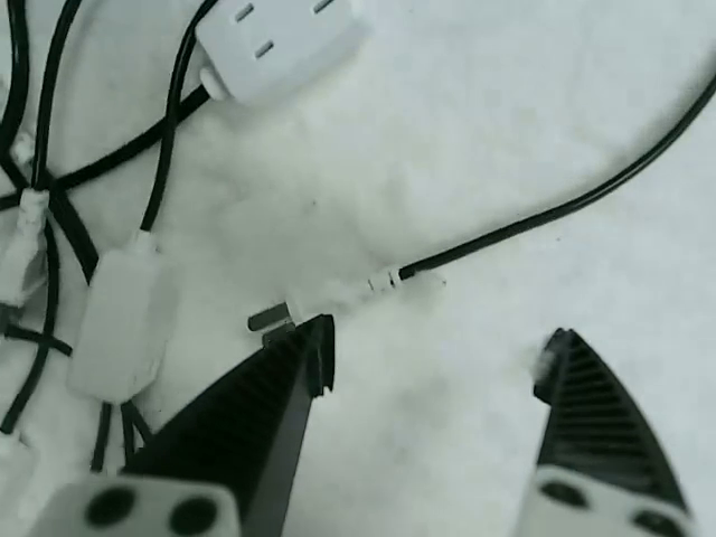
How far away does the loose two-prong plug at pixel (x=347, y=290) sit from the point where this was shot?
about 17.8 cm
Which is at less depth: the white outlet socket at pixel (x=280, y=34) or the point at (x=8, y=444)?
the white outlet socket at pixel (x=280, y=34)
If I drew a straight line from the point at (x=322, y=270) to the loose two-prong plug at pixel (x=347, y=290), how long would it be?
about 1.1 cm
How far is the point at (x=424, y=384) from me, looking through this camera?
about 17.9 cm
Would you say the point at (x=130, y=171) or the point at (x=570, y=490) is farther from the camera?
the point at (x=130, y=171)
